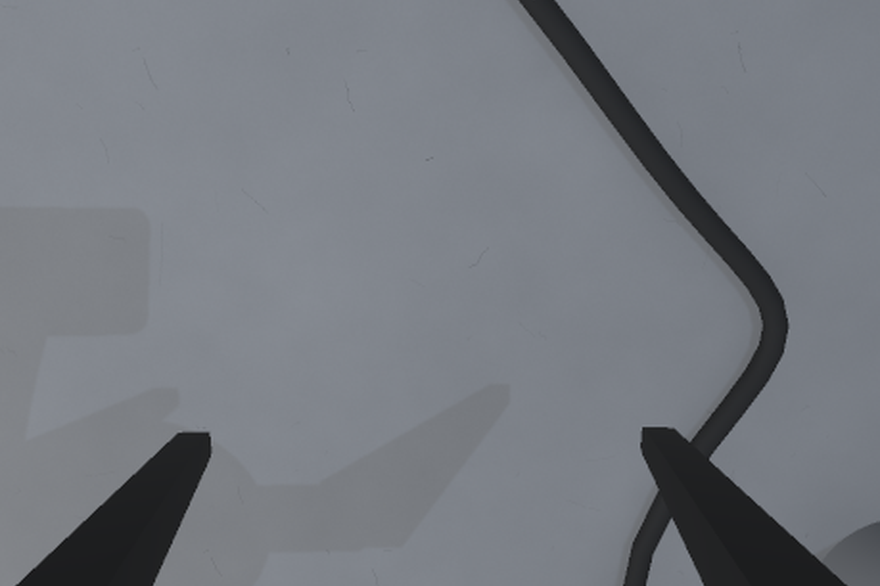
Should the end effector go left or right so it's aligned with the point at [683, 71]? Confirmed: right.
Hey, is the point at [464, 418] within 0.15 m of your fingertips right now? Yes.
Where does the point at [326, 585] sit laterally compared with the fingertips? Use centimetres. Best guess: 3 cm to the left.
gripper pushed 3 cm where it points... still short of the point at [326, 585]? Yes.
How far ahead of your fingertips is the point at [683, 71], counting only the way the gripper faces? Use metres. 0.06 m in the pointing direction.
